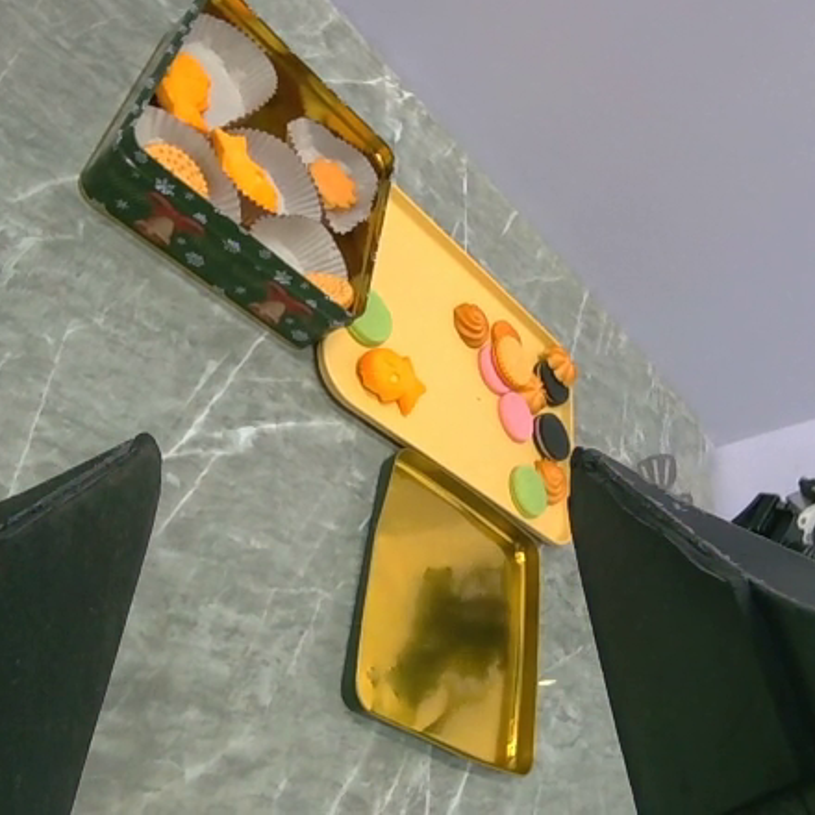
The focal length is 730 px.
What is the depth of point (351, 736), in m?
0.402
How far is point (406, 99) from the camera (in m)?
0.699
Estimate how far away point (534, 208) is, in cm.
81.1
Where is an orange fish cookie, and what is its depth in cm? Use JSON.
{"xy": [386, 371], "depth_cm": 50.5}
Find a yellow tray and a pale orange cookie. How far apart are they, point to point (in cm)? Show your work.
Yellow tray: pixel (449, 601), depth ≈ 50.0 cm
Pale orange cookie: pixel (338, 288), depth ≈ 47.0 cm
Difference across the image ≈ 22.5 cm
Depth difference = 50.0 - 47.0 = 3.0 cm
Total distance = √(difference across the image² + depth difference²) = √(22.5² + 3.0²) = 22.7 cm
